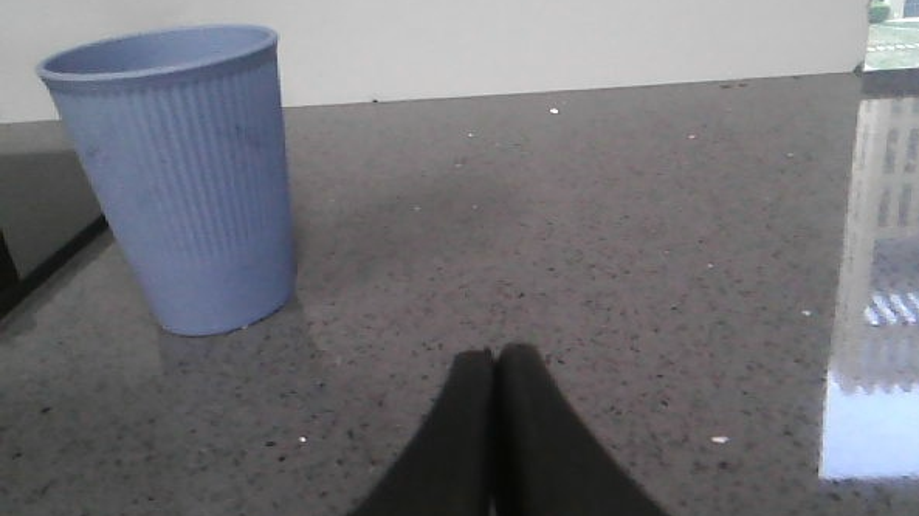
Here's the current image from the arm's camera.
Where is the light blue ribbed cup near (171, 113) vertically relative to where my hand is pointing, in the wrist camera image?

up 0.8cm

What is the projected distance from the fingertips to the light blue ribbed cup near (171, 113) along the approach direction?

14.9cm

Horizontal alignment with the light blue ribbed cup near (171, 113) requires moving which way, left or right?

left

